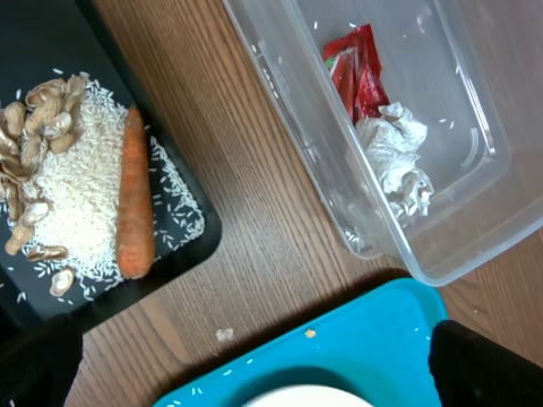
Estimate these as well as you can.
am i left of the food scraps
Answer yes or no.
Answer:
no
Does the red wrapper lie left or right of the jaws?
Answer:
right
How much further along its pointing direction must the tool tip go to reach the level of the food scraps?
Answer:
17.6 centimetres
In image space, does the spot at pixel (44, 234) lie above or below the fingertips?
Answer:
above
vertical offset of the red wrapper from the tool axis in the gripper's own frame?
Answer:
3.8 centimetres up
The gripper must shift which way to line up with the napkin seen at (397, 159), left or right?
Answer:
right
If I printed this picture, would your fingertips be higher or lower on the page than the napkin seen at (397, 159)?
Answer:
lower
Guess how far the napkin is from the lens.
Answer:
25.8 centimetres
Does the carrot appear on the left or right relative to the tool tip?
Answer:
left
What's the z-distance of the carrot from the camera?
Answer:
26.8 centimetres
